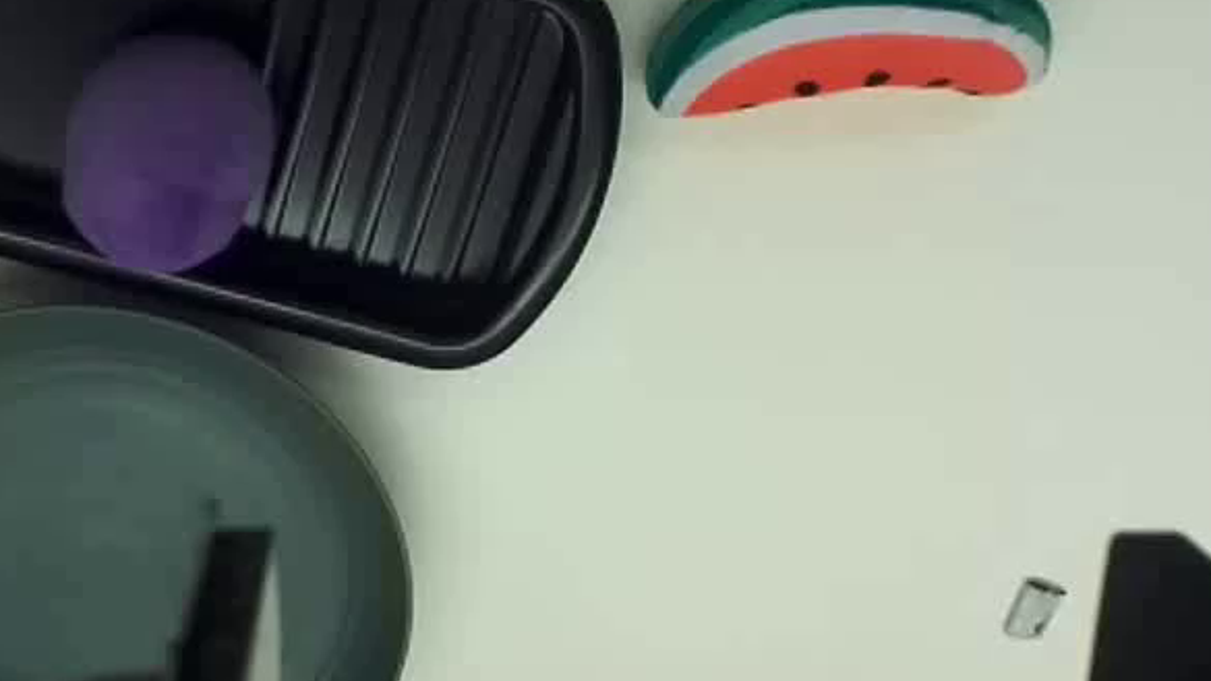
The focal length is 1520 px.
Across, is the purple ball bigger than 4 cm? yes
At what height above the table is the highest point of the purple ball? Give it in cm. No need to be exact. 6
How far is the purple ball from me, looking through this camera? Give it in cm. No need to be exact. 50
